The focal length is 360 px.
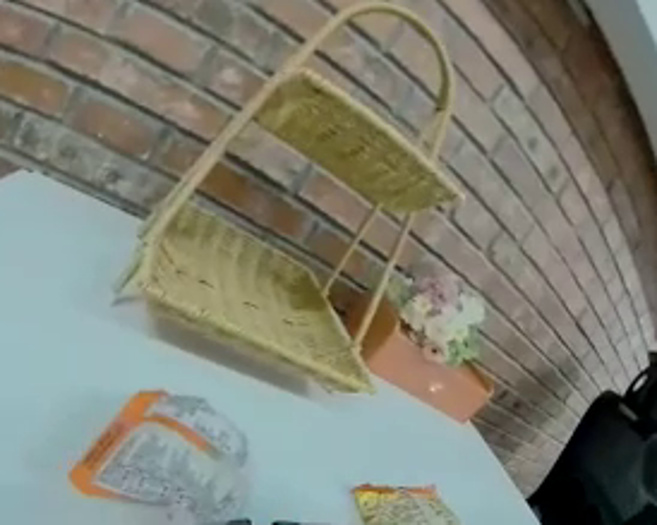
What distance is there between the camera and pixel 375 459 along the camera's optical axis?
310 mm

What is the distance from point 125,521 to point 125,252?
293 mm

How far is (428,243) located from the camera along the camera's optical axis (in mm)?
633

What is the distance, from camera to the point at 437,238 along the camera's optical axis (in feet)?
2.087

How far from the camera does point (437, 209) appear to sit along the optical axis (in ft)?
2.011

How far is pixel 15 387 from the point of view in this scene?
0.138m

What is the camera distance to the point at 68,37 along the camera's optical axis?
351 millimetres

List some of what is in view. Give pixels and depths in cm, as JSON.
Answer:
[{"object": "orange-and-white packet", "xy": [164, 454], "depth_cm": 12.8}, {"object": "yellow-orange packet", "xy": [411, 516], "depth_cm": 21.2}, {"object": "two-tier wicker basket", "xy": [276, 245], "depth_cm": 54.4}]

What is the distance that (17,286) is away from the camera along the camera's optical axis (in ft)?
0.662

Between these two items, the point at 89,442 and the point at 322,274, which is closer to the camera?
the point at 89,442

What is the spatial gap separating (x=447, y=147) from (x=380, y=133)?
36.5 centimetres

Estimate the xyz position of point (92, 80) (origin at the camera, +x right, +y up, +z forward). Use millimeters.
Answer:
(-272, 238, 379)

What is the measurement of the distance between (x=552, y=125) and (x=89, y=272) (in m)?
0.742

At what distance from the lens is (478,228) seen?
65.5 centimetres

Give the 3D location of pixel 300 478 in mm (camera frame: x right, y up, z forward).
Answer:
(-16, -151, 224)

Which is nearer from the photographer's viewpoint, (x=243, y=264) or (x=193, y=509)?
(x=193, y=509)

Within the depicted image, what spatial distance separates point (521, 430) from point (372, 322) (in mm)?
861

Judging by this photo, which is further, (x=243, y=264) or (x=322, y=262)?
(x=322, y=262)
